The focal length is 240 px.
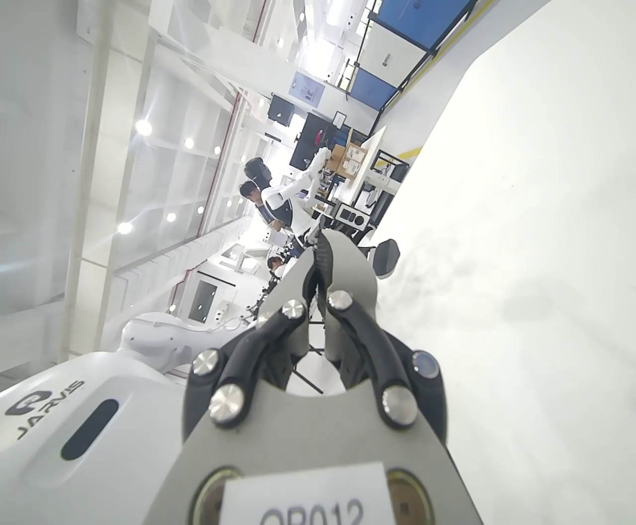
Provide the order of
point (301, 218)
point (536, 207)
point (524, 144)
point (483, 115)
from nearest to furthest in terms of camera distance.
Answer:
1. point (536, 207)
2. point (524, 144)
3. point (483, 115)
4. point (301, 218)

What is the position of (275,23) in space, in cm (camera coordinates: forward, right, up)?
(465.2, -99.6, 474.4)

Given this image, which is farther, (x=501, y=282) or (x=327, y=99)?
(x=327, y=99)

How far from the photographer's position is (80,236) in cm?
332.6

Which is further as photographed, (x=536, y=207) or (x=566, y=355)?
(x=536, y=207)

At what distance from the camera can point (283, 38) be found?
495.5 cm

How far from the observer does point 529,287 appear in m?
0.215

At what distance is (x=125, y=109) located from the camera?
10.279 ft

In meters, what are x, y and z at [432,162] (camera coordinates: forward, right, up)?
(0.515, 0.254, 0.201)

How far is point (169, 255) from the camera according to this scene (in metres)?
4.911

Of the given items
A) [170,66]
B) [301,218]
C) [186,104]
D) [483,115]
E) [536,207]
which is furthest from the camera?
[186,104]

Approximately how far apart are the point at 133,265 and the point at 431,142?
5.733m

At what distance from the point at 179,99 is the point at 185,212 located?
2293 mm

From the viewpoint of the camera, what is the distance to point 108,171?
3315 millimetres

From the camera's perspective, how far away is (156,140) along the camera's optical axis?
3.941 m

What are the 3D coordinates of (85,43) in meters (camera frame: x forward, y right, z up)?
(2.669, -2.917, 2.516)

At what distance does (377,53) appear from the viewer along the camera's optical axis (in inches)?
139.31

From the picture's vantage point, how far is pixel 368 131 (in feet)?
16.760

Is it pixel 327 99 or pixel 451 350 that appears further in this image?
pixel 327 99

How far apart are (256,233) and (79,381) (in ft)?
20.008

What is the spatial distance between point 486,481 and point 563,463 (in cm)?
6.4

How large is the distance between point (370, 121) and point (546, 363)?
5.753m

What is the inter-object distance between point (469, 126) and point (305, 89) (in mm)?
4613
